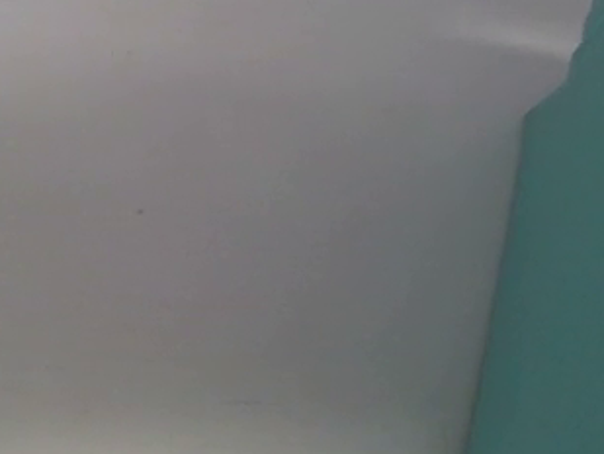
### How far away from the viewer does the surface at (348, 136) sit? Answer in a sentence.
That's 22.8 cm.

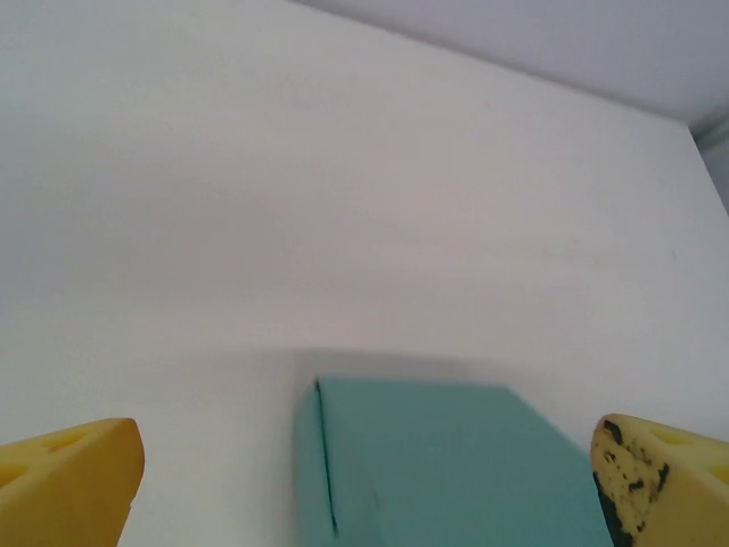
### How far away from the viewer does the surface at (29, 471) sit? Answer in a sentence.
That's 7.0 cm.

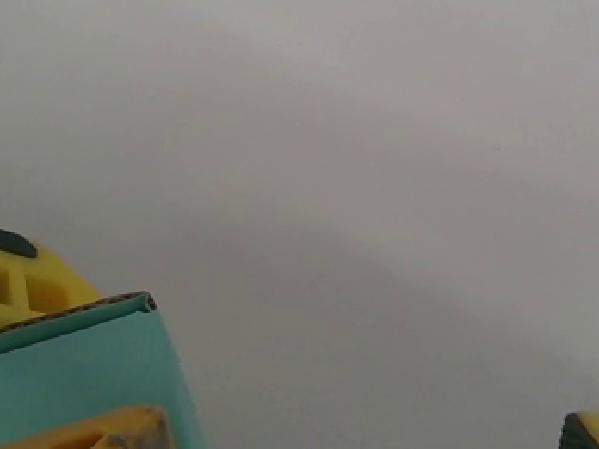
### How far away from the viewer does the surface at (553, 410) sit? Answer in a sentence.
That's 19.7 cm.

